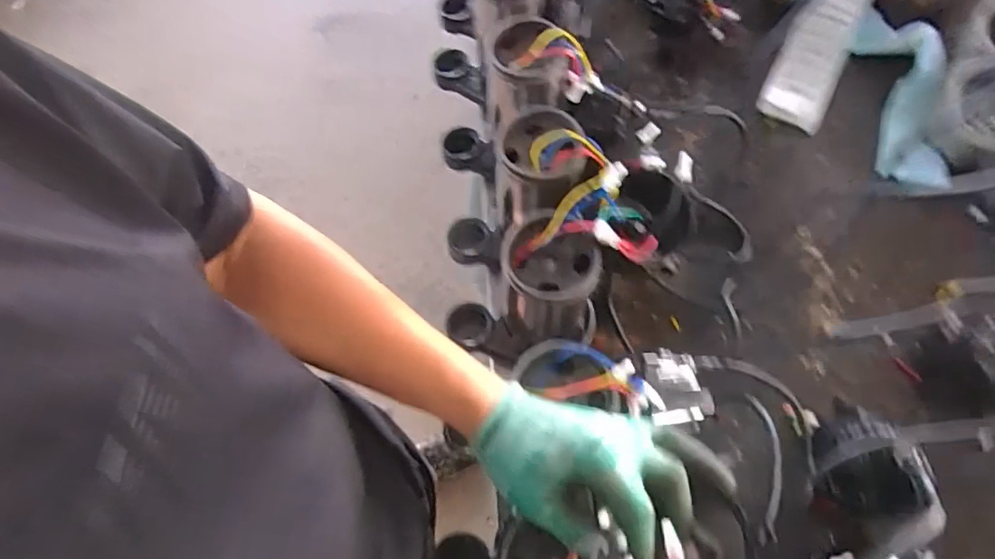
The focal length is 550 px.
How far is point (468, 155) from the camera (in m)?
0.725
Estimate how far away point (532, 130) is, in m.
0.553
